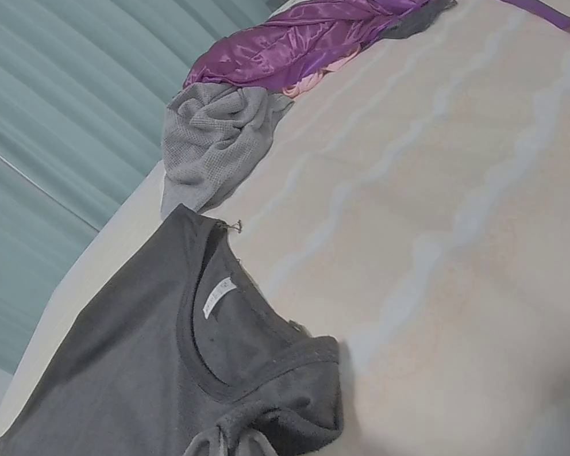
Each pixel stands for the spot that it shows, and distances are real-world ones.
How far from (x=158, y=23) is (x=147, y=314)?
1536mm

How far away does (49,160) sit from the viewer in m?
1.262

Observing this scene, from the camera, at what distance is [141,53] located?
4.146ft

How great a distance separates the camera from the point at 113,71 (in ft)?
4.074

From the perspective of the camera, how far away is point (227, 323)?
6.96 inches

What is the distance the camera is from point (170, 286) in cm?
26.1

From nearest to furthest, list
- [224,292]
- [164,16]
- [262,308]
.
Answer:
[262,308]
[224,292]
[164,16]

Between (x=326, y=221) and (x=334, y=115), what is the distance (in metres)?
0.152

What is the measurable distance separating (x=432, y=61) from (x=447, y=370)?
0.261 m

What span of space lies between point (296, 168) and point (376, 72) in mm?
150

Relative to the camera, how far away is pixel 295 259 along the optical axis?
0.621 feet

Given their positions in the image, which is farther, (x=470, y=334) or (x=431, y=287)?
(x=431, y=287)

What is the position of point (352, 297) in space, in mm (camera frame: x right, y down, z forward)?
(33, 32, 142)

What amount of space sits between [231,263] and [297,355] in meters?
0.117

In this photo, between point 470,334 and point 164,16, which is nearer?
point 470,334

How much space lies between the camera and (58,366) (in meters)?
0.282

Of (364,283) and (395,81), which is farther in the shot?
(395,81)

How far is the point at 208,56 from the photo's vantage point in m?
0.427

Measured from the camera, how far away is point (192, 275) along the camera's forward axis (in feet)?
0.800

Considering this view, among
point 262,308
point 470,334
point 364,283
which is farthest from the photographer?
point 262,308

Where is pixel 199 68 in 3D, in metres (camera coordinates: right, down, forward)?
(-0.120, -0.248, 0.423)

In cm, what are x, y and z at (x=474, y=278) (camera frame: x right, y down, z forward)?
(7.6, 1.7, 11.0)

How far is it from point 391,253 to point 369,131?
12.6 centimetres
